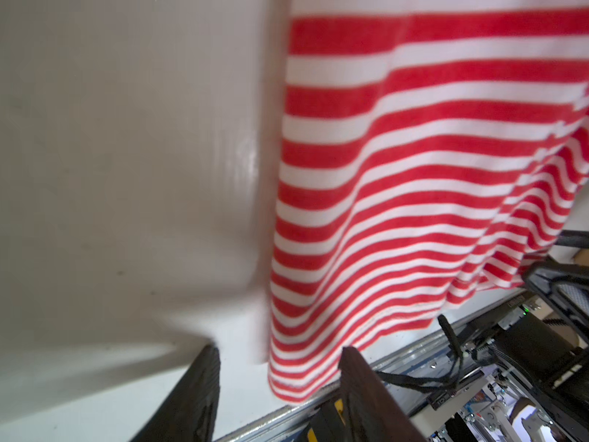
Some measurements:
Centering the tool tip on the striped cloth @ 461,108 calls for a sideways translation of 4.7 cm right.
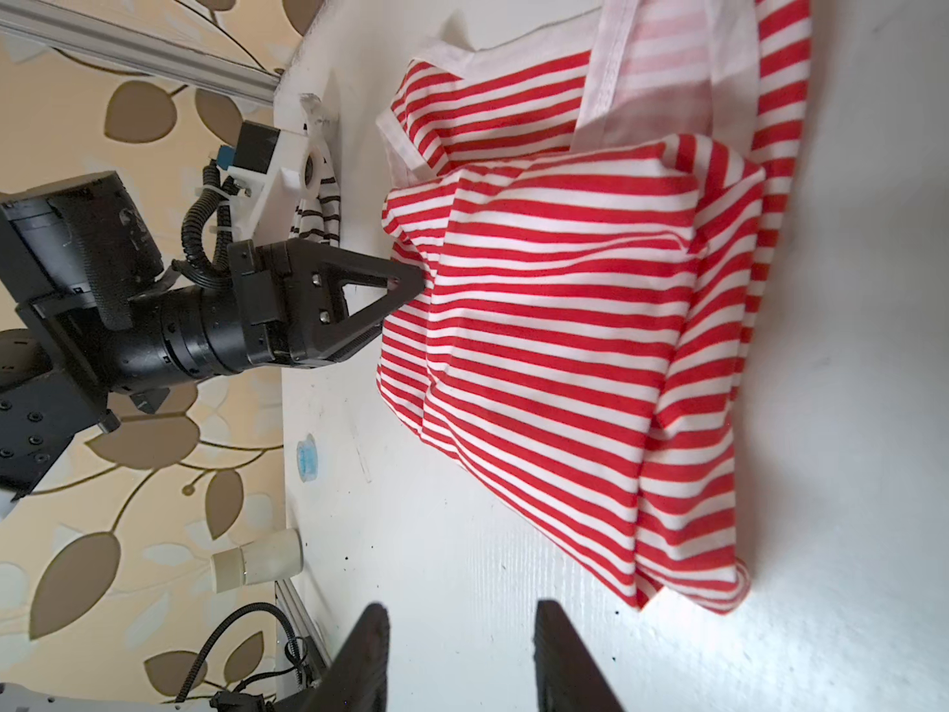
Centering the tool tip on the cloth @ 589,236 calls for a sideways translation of 5.0 cm right.
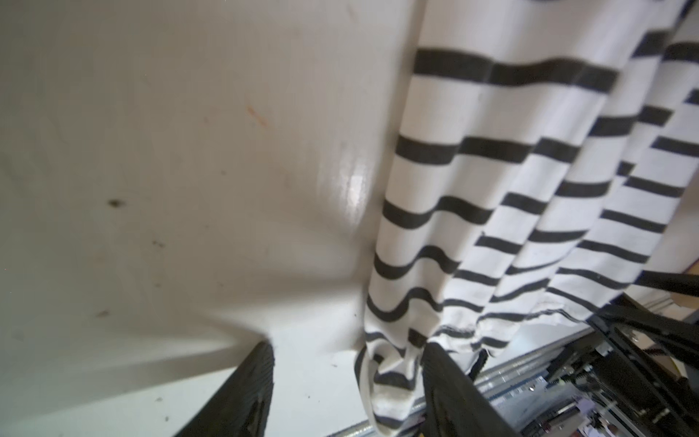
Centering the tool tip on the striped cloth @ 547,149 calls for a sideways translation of 5.6 cm right.
